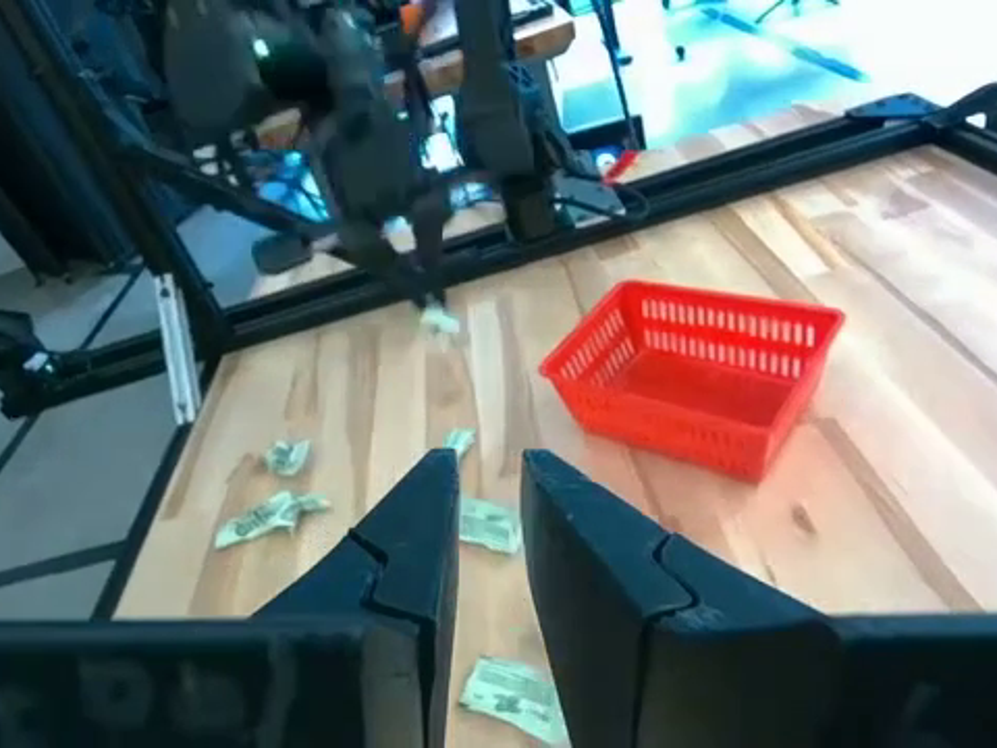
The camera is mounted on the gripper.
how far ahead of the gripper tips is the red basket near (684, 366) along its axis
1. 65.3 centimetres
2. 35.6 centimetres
2. 35.6 centimetres
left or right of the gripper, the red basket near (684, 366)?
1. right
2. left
1. right
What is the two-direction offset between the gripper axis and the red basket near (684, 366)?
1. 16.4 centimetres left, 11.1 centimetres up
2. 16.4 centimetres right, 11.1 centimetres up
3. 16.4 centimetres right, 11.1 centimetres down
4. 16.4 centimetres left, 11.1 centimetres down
3. 16.4 centimetres right, 11.1 centimetres down
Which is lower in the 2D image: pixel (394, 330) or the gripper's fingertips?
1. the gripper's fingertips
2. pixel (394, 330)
1. the gripper's fingertips
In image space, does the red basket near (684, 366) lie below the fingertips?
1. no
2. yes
1. no
